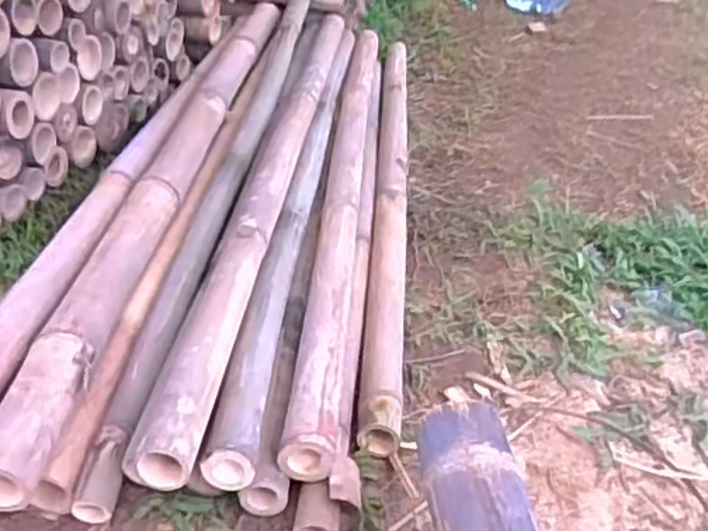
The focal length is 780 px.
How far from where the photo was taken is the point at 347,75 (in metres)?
2.068

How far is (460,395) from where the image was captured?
1.173 meters

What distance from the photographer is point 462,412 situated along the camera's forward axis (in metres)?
0.826

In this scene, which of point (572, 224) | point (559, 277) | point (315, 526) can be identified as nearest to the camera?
point (315, 526)

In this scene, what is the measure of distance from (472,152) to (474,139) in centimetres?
8.9

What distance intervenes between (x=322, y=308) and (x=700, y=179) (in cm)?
125.5

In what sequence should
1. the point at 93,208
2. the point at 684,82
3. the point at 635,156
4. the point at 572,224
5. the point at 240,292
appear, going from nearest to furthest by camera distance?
the point at 240,292 → the point at 93,208 → the point at 572,224 → the point at 635,156 → the point at 684,82

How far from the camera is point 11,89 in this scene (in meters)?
1.293

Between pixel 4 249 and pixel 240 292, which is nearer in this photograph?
pixel 240 292

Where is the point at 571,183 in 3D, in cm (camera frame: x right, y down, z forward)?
(49.0, -18.6, 177.6)

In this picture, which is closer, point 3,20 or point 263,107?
point 3,20

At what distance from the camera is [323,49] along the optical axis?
2.137 meters

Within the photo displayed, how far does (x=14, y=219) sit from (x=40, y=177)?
0.113 m

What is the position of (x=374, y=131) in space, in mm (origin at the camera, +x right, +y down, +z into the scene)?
(47, -313, 1822)

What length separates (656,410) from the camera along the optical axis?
3.910 ft

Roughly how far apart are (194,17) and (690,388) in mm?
1460

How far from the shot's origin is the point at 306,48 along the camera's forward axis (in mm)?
2088

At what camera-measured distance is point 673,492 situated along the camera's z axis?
41.53 inches

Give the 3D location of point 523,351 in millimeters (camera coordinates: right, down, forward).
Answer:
(277, 142, 1286)

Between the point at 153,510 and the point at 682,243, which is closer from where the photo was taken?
the point at 153,510

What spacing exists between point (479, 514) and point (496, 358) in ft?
1.801

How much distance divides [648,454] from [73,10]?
1.254m

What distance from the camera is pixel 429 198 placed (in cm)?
166.2
